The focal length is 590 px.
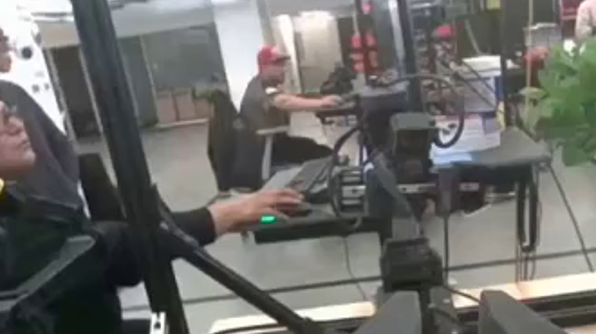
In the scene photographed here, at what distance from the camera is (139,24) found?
4.51 m

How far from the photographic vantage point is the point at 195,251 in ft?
2.82

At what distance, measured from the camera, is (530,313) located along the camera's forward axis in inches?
3.50

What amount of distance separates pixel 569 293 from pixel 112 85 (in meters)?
0.73

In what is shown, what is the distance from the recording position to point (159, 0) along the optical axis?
14.669 feet

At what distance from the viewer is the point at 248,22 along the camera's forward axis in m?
4.39

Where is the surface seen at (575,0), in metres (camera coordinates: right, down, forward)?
(1.962, -1.186, 4.005)

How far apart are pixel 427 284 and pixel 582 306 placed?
24.3cm

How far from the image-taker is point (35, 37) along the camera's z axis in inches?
160.80

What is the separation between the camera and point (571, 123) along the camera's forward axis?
0.62 meters

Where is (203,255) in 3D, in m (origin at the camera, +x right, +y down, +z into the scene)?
(-0.131, 0.127, 0.862)

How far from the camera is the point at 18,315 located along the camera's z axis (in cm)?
78.4

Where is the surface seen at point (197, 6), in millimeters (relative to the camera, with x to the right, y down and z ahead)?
(-684, -1132, 4443)

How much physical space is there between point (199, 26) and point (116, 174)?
377.4 centimetres

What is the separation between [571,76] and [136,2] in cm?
428.4

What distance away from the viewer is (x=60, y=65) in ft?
13.63

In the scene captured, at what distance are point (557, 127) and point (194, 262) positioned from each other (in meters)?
0.53
